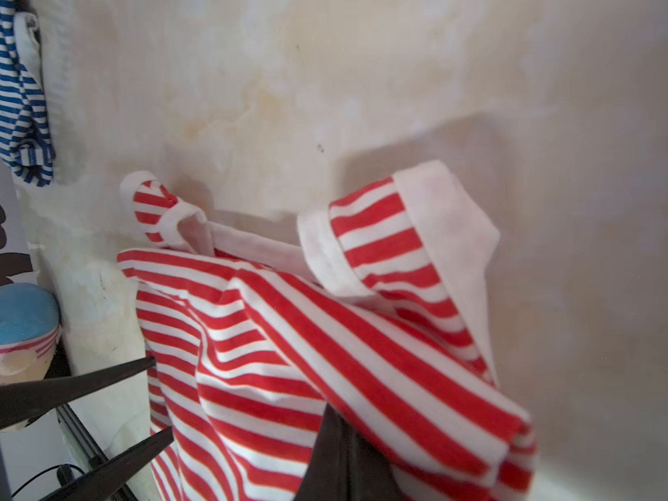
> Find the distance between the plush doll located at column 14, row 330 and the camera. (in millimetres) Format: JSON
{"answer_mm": 346}
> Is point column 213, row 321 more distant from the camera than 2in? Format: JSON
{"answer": true}
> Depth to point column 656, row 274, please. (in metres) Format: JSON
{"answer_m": 0.058}
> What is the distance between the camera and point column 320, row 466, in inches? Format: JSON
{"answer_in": 2.5}
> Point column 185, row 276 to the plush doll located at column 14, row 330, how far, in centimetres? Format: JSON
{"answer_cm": 37.9}
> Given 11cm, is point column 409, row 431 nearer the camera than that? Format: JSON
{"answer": true}
